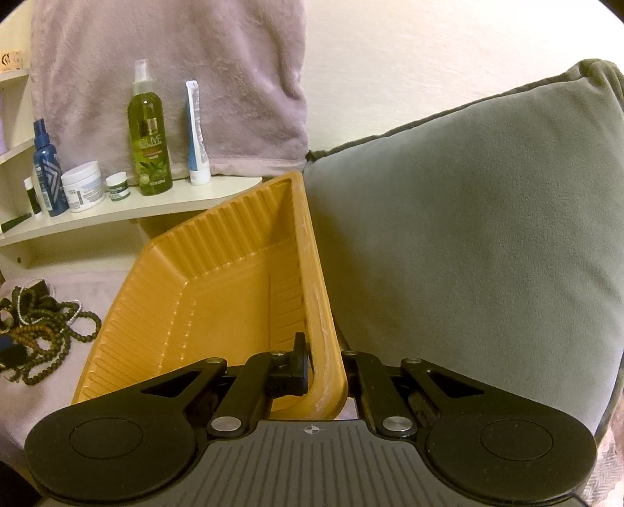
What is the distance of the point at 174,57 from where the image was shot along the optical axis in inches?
10.35

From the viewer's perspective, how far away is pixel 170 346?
0.772 feet

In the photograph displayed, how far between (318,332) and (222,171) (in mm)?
321

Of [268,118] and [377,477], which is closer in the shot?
[377,477]

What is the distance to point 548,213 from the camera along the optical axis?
0.119 metres

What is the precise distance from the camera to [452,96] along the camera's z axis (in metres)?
0.385

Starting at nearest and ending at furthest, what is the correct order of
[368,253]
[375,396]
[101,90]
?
[375,396] < [368,253] < [101,90]

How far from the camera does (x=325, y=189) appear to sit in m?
0.291

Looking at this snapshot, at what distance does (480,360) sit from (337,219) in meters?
0.168

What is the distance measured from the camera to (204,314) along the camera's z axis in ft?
0.830

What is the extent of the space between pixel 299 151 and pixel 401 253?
24.5 centimetres

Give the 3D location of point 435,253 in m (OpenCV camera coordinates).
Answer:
(0.080, -0.011, 0.176)

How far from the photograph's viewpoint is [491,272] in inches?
5.76

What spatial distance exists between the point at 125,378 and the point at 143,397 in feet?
0.523

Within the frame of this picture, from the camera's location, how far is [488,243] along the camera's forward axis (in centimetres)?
14.7

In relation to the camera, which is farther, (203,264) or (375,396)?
(203,264)

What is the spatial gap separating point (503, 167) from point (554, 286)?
0.245 feet

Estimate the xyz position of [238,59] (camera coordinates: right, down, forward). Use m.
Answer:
(-0.090, -0.257, 0.279)

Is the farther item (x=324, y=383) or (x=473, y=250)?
(x=473, y=250)

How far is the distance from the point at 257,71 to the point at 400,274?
0.975ft

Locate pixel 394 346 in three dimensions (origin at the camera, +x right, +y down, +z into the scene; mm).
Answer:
(61, 56, 204)

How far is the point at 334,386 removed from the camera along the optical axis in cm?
9.2

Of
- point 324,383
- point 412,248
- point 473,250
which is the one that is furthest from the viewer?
point 412,248
